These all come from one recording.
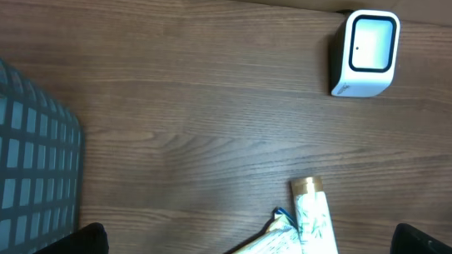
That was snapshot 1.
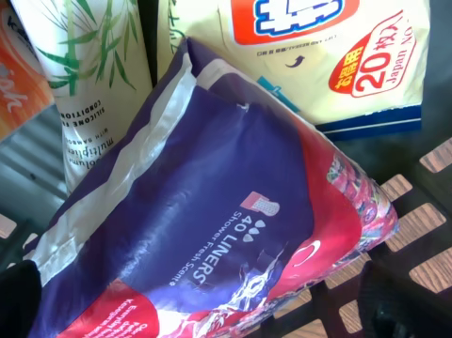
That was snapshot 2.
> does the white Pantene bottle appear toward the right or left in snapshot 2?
Left
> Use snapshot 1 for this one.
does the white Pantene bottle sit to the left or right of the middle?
Right
